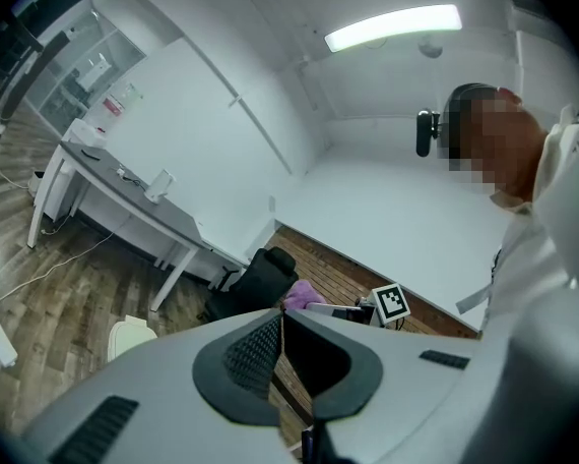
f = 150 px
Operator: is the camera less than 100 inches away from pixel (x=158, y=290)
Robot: Yes.
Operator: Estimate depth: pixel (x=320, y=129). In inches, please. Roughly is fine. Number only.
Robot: 88
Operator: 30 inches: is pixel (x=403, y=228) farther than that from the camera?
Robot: Yes.
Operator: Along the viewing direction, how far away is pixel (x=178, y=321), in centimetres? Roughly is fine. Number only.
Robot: 106
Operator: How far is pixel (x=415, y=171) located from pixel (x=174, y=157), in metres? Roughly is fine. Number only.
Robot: 2.57
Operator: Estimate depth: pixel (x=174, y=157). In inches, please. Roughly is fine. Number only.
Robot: 48
